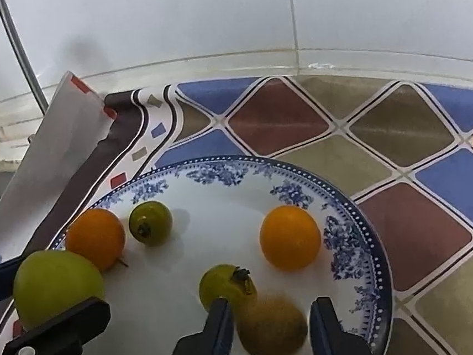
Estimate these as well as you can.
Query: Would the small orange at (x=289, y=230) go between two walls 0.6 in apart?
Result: nope
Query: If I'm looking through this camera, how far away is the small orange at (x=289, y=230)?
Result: 174 mm
